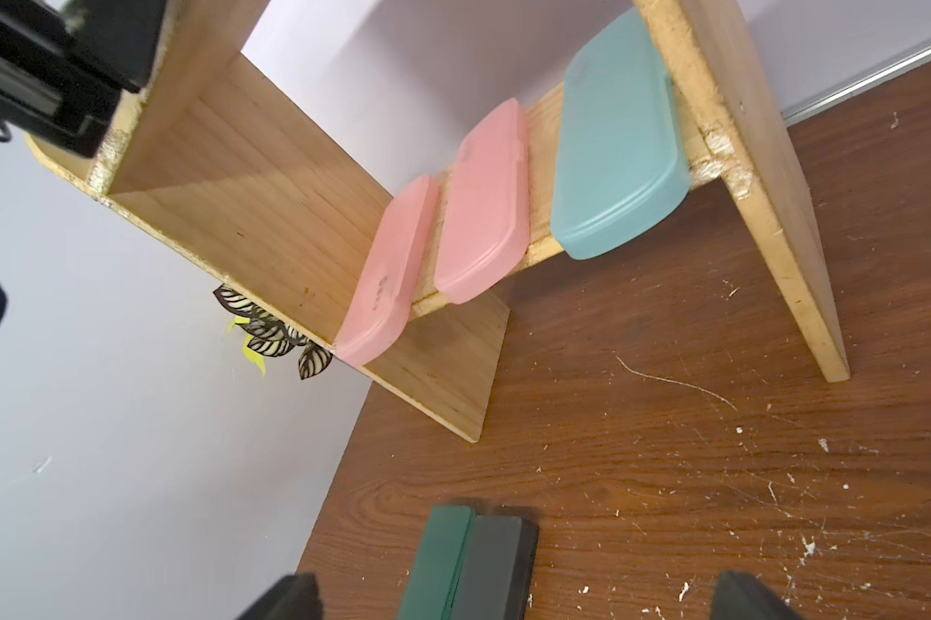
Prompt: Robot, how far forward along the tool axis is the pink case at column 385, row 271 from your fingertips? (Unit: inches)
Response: 13.0 inches

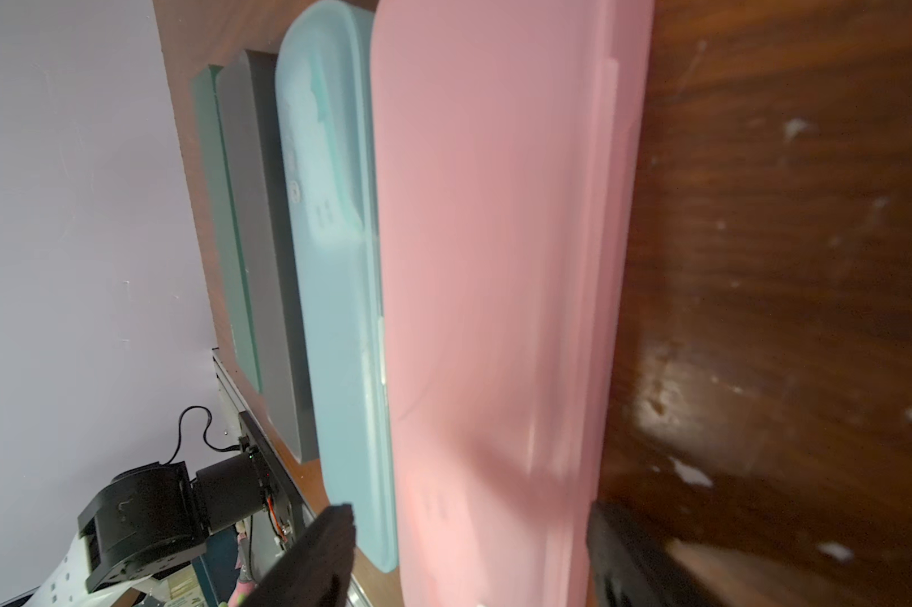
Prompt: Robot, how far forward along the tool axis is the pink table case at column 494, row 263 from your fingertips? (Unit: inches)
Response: 0.8 inches

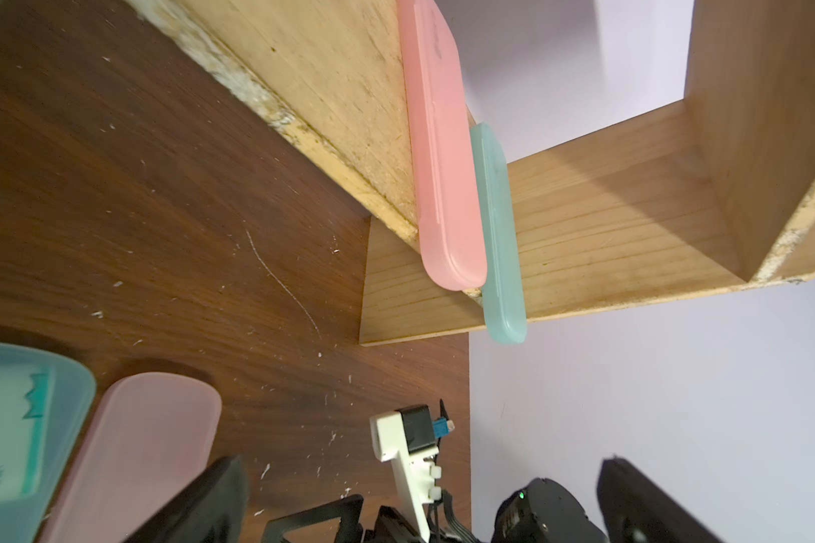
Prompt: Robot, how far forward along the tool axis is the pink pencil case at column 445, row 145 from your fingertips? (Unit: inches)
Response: 7.1 inches

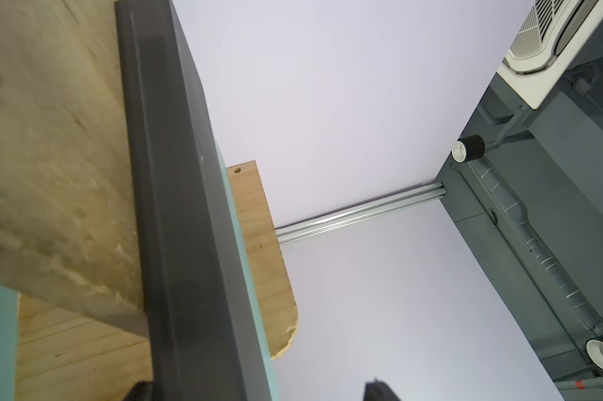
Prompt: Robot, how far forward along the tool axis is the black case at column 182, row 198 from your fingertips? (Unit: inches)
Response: 1.7 inches

